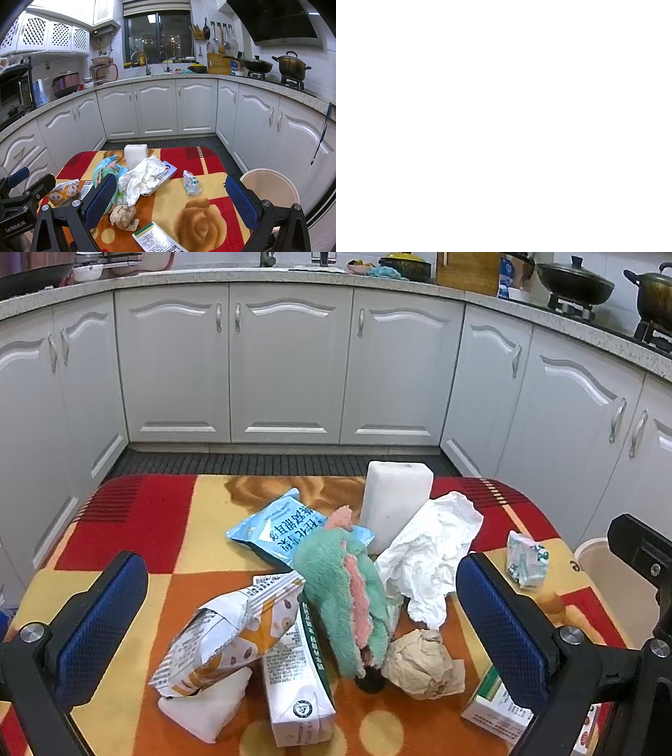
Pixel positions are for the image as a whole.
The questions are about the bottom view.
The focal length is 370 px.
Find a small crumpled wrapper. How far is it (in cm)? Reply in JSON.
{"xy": [526, 559], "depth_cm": 29.7}
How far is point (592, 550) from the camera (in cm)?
45.3
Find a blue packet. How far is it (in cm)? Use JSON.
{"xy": [281, 529], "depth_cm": 32.4}
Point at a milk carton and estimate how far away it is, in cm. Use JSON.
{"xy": [298, 688], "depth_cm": 17.7}
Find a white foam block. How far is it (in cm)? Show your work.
Position in the image: (398, 504)
Edge pixels: (362, 503), (417, 512)
Size in the image = sqrt((417 - 362)^2 + (512 - 503)^2) = 56 px
True size ≈ 5.1 cm
Depth = focal length * true size / size in the image = 370 * 5.1 / 56 = 33.7 cm
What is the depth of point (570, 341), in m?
0.74
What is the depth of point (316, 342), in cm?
134.8
